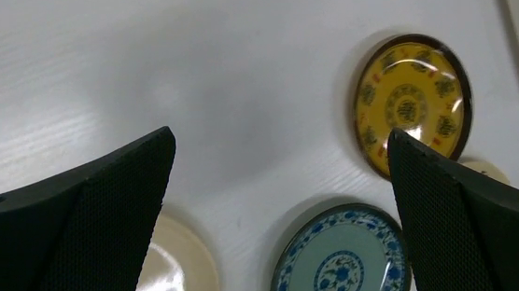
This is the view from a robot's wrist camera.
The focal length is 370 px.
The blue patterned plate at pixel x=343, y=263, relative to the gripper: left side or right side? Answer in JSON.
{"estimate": "right"}
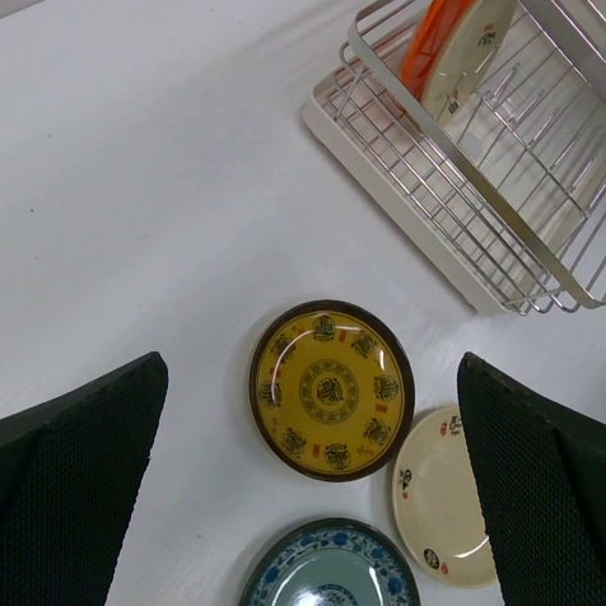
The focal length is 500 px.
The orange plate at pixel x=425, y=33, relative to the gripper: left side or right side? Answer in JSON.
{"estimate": "right"}
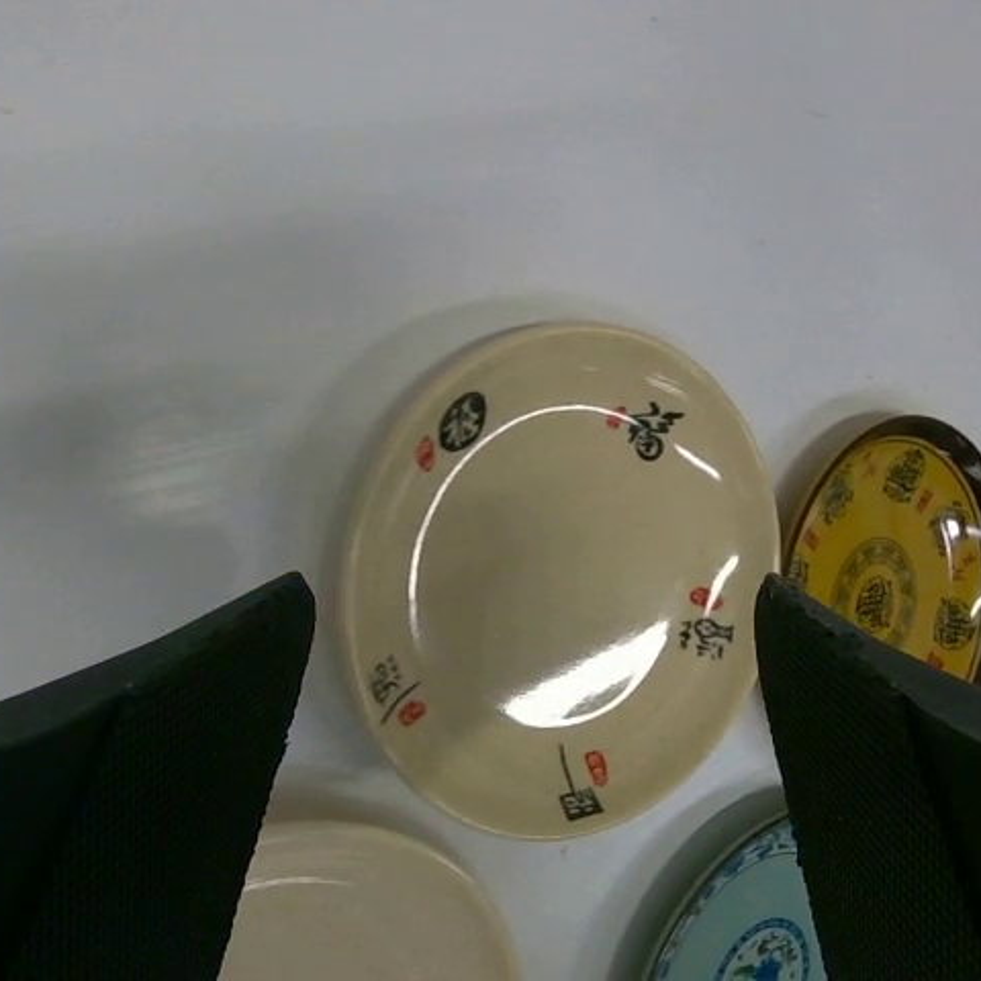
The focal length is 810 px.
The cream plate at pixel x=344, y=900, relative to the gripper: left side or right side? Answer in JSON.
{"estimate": "left"}
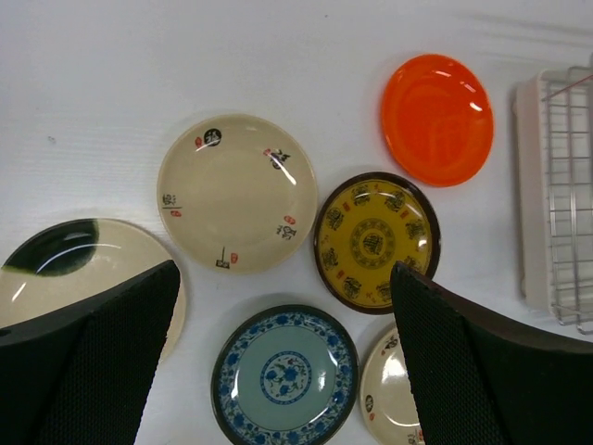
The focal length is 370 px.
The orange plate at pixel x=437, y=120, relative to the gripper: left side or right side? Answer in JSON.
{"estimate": "right"}
